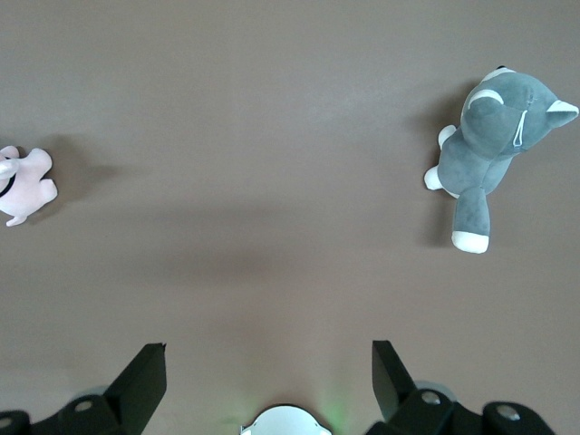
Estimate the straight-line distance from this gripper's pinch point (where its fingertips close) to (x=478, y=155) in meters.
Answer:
0.478

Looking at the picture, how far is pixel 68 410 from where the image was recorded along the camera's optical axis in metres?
0.102

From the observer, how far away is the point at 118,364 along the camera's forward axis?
711 millimetres

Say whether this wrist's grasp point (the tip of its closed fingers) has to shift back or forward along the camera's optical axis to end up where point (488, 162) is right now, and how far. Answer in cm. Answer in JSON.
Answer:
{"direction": "forward", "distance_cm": 35.3}

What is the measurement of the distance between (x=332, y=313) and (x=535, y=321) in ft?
1.294

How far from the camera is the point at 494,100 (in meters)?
0.449

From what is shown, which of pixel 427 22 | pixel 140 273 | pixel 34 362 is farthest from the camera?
pixel 34 362

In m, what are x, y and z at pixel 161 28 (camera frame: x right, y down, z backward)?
(-0.218, -0.318, -0.581)

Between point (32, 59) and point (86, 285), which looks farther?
point (86, 285)

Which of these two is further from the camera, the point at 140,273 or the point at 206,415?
the point at 206,415

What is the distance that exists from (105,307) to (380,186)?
57.7cm

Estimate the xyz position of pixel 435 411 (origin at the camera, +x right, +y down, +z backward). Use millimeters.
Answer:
(40, 54, -97)

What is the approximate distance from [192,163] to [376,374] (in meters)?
0.555

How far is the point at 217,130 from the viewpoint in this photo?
0.613m

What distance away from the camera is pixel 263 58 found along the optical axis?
58.7 cm

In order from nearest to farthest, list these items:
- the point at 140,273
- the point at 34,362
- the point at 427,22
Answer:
the point at 427,22 < the point at 140,273 < the point at 34,362

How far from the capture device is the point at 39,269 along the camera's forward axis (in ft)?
2.207

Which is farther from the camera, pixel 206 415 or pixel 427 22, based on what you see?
pixel 206 415

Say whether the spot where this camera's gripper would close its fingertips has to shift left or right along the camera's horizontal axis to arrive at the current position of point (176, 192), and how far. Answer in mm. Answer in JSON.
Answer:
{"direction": "left", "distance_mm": 200}

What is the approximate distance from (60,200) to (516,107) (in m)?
0.754

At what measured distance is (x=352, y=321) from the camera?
0.681 meters

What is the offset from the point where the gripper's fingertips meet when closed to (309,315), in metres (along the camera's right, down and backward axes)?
(0.044, 0.128, -0.517)

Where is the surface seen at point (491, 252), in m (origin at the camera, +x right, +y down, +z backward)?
(0.371, 0.062, -0.648)

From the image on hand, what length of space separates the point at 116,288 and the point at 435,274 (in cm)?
61.2

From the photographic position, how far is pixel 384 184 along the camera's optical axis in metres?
0.626

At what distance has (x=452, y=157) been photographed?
0.550 meters

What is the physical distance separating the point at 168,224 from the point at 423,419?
617 mm
